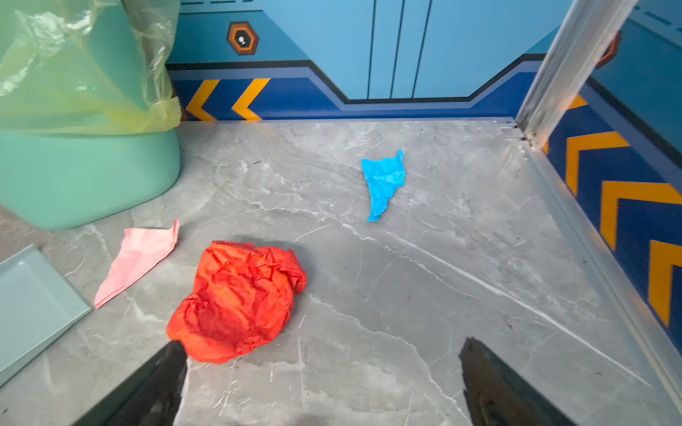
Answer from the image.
What depth would a depth sensor at the camera report for the veined grey table located at (x=408, y=298)?
Approx. 27.9 centimeters
Looking at this photo, is the spot at (x=603, y=363) or the spot at (x=481, y=357) farther from where the picture was taken?
The spot at (x=603, y=363)
Please tell me whether the spot at (x=580, y=120) or the spot at (x=40, y=123) is farther from the camera.
The spot at (x=580, y=120)
What distance is the spot at (x=517, y=306) from the camera at?
Approx. 27.7 centimeters
